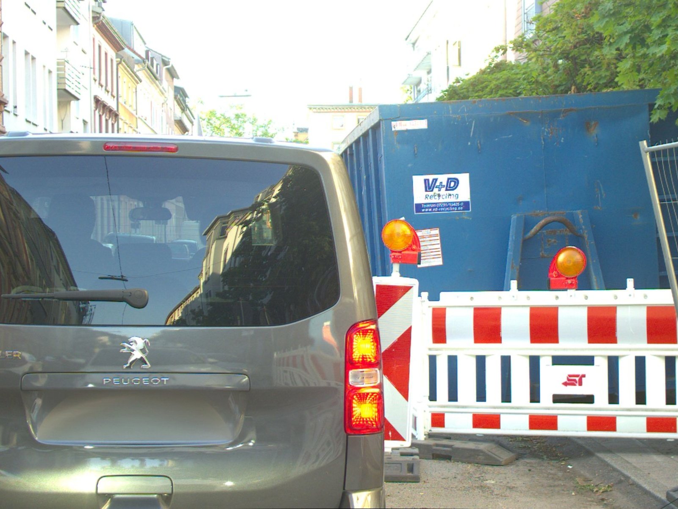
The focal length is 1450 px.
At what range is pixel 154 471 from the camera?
5.02m

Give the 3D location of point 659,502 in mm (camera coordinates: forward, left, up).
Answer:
(8390, -1852, -1422)

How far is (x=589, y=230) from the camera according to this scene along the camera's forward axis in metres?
11.3

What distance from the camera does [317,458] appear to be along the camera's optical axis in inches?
200

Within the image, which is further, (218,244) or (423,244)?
(423,244)

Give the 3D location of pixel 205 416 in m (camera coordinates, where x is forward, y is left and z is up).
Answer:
(5.01, 0.46, -0.56)

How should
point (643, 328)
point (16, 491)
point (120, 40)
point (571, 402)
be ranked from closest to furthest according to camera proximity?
point (16, 491) < point (643, 328) < point (571, 402) < point (120, 40)

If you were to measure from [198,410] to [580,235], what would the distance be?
6725mm

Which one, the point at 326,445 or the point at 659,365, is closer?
the point at 326,445

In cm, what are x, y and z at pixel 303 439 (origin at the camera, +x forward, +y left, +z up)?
(504, 12, -64)

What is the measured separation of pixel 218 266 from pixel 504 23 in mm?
56373

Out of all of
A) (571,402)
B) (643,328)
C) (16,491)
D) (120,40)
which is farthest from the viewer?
(120,40)

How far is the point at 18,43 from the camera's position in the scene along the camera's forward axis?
39.9 meters

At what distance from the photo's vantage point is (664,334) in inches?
377

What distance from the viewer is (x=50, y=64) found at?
44.9 metres

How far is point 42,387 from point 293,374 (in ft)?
2.82

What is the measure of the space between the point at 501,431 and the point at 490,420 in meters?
0.11

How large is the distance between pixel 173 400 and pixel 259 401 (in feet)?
0.97

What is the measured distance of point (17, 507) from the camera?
492 cm

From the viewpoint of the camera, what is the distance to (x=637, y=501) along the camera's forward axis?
28.1 feet

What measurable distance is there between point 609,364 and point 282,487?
6.83m

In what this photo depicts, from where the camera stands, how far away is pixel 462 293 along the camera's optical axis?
11339 millimetres
